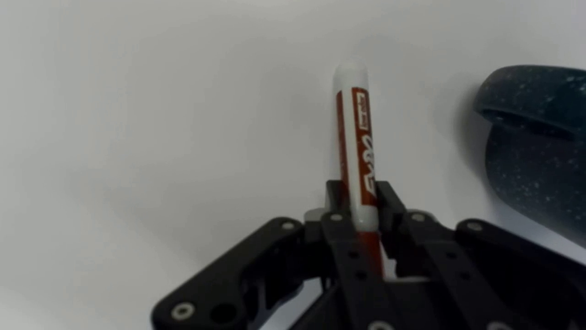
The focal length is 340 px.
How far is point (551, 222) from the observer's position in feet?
0.580

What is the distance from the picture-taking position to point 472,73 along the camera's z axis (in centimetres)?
20.7

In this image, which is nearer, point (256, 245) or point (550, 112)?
point (256, 245)

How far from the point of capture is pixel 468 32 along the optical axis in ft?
0.658

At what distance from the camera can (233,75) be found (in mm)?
190

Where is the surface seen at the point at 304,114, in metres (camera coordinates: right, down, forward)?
(0.006, -0.031, 0.201)

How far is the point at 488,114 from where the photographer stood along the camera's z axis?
0.189 meters

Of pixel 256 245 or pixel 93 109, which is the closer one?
pixel 256 245

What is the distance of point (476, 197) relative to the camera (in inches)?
9.09

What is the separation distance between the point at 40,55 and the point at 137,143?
64 millimetres

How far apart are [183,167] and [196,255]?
5.9 cm

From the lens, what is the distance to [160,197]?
204 mm

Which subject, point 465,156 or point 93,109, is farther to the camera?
point 465,156

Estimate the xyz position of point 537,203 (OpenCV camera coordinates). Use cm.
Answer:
(13.0, 2.0, 18.0)

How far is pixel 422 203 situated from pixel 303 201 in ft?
0.267

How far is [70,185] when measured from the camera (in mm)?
195

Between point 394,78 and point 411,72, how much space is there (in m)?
0.011

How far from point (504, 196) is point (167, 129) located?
0.683 feet

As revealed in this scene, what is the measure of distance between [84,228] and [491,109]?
0.245 meters

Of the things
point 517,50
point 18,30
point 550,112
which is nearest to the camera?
point 550,112

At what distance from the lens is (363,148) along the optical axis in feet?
0.543

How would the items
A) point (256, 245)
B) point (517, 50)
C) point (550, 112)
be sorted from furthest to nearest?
point (517, 50) > point (550, 112) > point (256, 245)

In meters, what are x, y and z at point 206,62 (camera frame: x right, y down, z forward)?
(-0.049, -0.058, 0.187)
